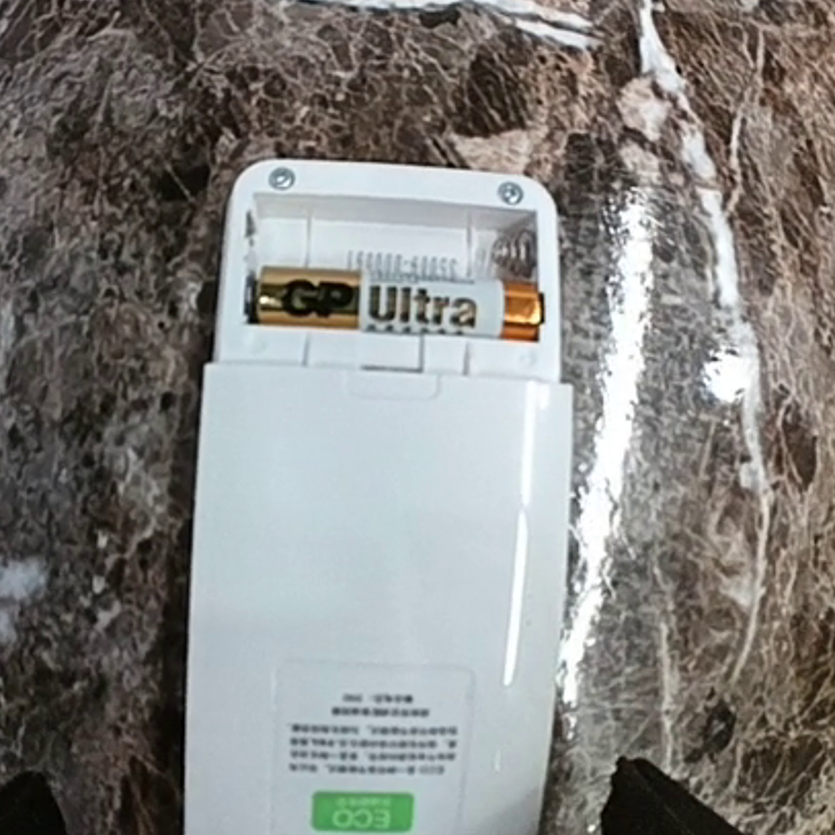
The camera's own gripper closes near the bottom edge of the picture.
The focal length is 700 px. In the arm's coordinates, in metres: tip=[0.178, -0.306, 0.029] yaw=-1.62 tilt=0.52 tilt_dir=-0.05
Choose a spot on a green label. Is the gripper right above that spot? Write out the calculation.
Green label: at (339, 811)
Where the gripper would land: (336, 809)
Error right in the picture ≈ 0.001 m
Error up in the picture ≈ 0.000 m
Picture right, in the arm's axes = (cos(yaw), sin(yaw)) = (cos(-1.62), sin(-1.62)) = (-0.049, -0.999)
Picture up, in the arm's axes = (-sin(yaw), cos(yaw)) = (0.999, -0.049)
Move = error right × picture right + error up × picture up = 0.001 × (-0.049, -0.999) + 0.000 × (0.999, -0.049) = (0.000, -0.001) m
New position = tip + move = (0.178, -0.306) + (0.000, -0.001) = (0.178, -0.307) m
Distance to move = √(0.000² + (-0.001)²) = 0.001 m
Lined up (within 0.02 m)? 0.001 < 0.02, so yes
